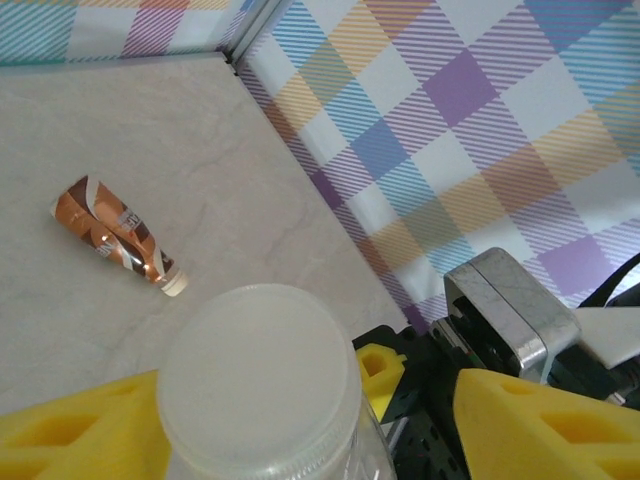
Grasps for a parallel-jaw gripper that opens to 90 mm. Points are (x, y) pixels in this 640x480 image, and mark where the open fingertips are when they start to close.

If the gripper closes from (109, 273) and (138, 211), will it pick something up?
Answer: Yes

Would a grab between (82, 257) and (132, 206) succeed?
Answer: Yes

